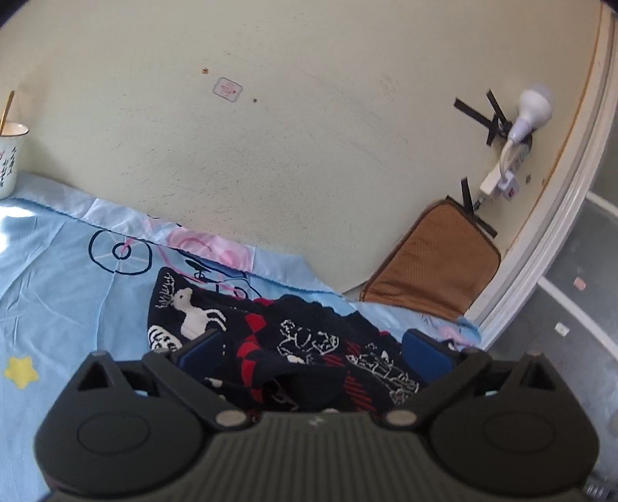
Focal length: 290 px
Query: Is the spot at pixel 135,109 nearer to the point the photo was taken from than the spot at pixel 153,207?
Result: Yes.
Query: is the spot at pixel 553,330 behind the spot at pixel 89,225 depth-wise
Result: Yes.
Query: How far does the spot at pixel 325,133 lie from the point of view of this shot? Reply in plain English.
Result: Approximately 36.5 cm.
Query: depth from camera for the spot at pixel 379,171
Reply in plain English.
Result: Roughly 42.1 cm.
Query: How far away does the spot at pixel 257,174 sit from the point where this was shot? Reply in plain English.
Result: Roughly 36.8 cm.
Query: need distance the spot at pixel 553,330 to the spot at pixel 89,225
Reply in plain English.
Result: It's about 87.9 cm.
